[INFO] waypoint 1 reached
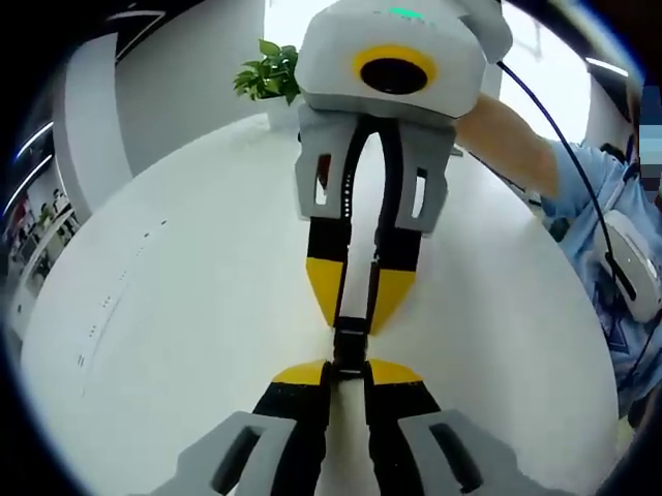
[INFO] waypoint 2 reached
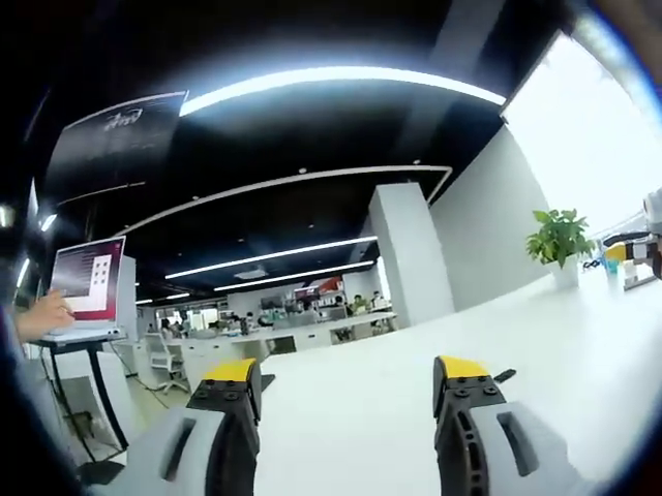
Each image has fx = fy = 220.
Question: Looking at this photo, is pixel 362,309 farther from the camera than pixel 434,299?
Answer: yes

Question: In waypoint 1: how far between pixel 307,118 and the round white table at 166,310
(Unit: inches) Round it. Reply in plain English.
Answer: The real-world distance between pixel 307,118 and the round white table at 166,310 is approximately 7 in.

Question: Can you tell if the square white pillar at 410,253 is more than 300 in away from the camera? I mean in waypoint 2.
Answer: no

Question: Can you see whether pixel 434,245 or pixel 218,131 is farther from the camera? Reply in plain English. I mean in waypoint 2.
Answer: Ranking pixel 434,245 and pixel 218,131 by depth, the farther comes out as pixel 434,245.

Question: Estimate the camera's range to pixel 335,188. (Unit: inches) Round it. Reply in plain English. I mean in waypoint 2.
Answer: The image puts pixel 335,188 at a depth of 111 in.

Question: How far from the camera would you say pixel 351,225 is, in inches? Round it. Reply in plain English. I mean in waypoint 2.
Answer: The distance between the lens and pixel 351,225 is 157 in.

